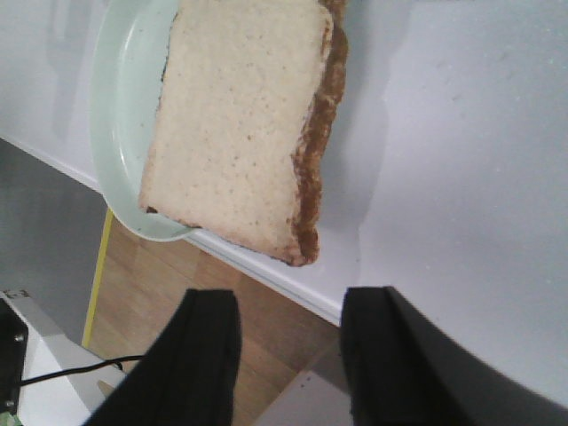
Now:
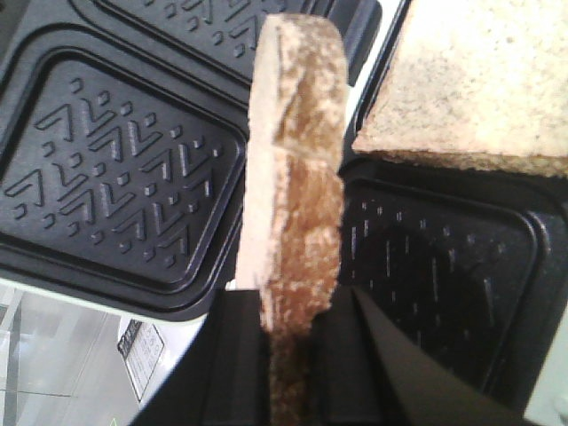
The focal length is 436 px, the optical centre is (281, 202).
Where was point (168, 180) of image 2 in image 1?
out of view
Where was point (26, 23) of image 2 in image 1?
out of view
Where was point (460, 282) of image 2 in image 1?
out of view
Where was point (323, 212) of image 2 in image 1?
moved
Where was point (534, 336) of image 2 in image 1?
out of view
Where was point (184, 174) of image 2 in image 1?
out of view
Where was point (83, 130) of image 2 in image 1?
out of view
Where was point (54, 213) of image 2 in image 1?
out of view
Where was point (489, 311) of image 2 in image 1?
out of view
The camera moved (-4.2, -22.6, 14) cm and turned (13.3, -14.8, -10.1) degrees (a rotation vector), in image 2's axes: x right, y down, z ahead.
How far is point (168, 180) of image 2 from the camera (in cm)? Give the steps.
Same point in image 1: out of view, so can't triangulate
Estimated depth ≈ 23.2 cm
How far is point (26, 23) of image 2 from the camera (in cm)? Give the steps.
Same point in image 1: out of view, so can't triangulate
Estimated depth ≈ 20.1 cm
